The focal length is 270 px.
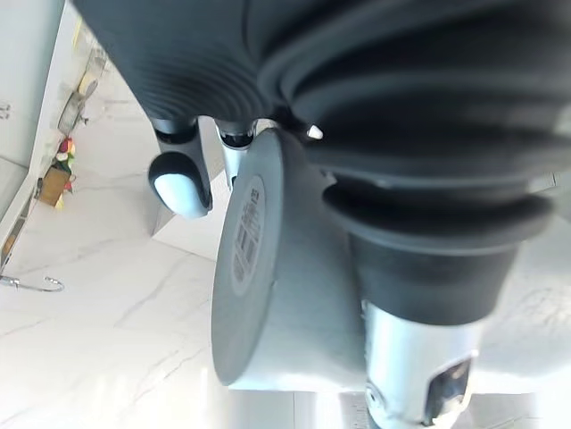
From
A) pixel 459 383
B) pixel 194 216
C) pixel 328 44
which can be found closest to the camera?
pixel 328 44

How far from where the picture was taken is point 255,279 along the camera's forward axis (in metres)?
0.09

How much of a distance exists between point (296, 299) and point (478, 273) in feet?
0.15

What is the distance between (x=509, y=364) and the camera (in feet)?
0.30

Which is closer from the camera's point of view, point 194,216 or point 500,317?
point 500,317

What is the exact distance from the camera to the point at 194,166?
0.12 m

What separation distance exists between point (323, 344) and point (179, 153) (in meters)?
0.09

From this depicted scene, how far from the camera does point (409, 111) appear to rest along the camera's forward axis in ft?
0.16

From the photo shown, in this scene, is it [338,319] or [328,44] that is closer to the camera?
[328,44]

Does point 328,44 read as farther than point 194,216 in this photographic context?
No

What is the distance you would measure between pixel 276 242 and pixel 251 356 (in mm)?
35

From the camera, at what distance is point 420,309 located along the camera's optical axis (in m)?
0.06

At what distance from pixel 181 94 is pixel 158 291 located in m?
1.30

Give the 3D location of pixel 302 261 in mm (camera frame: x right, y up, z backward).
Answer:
(3, -12, -79)

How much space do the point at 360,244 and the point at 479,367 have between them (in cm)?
6.8

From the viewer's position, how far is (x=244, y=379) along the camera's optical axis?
0.275 ft

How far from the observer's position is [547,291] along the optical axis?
3.47 inches

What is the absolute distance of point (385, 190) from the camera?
55 millimetres

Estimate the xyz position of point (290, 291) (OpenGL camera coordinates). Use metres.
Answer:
(-0.001, -0.021, -0.078)

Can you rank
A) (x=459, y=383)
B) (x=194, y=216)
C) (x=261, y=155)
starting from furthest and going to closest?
(x=194, y=216) > (x=261, y=155) > (x=459, y=383)

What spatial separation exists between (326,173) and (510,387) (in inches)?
4.23

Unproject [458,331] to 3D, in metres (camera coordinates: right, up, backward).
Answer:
(0.040, -0.027, -0.065)

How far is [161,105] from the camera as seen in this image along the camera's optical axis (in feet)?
0.29
